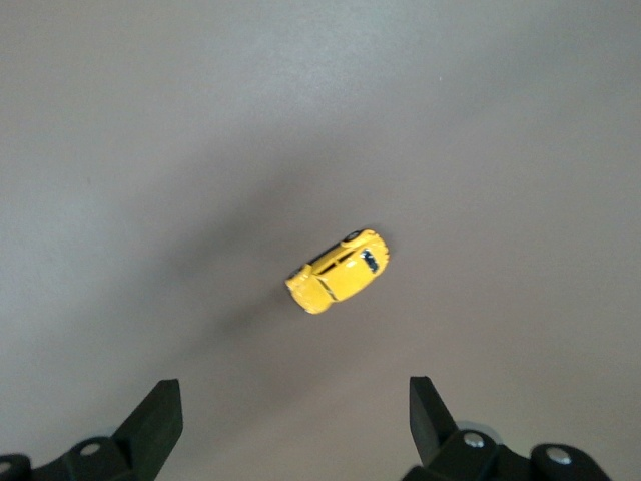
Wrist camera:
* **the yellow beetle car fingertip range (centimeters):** 22.2
